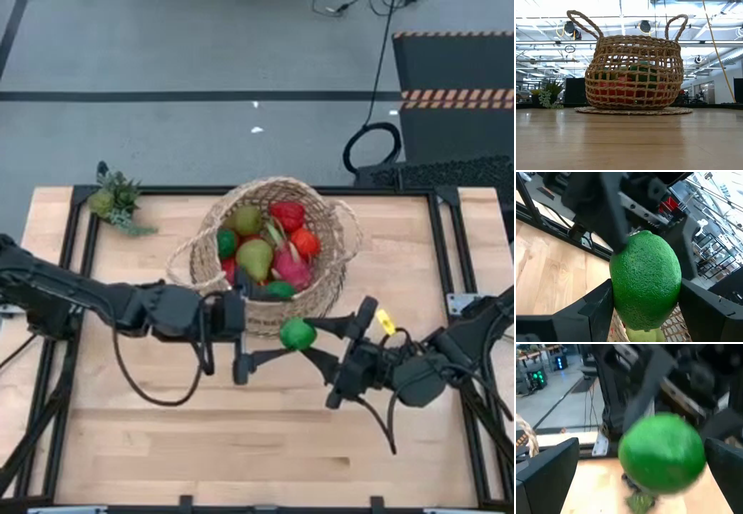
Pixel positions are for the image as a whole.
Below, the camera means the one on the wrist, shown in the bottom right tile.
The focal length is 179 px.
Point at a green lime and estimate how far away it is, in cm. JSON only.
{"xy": [663, 460], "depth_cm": 8.9}
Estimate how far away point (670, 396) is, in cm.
17.9
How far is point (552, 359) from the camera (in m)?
5.384
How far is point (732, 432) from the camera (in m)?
0.159
